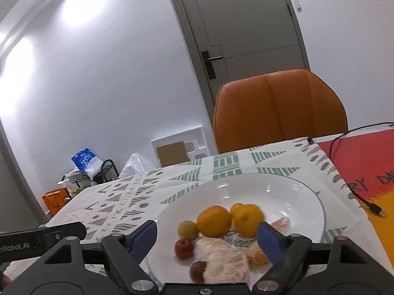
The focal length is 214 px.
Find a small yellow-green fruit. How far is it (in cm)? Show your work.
Pixel: (188, 229)
Edge pixels: (177, 227), (198, 233)
Span in pixels = √((198 - 177)² + (233 - 227)²) = 22 px
True span ≈ 2.8 cm
Depth = focal length × true span / span in pixels = 214 × 2.8 / 22 = 27.2 cm
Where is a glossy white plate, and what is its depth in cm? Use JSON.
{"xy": [291, 191], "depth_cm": 25.5}
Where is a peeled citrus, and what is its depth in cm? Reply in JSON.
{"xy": [222, 263], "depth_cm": 19.2}
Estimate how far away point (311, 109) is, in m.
0.664
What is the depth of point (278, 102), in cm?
69.8
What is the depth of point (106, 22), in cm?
133.0
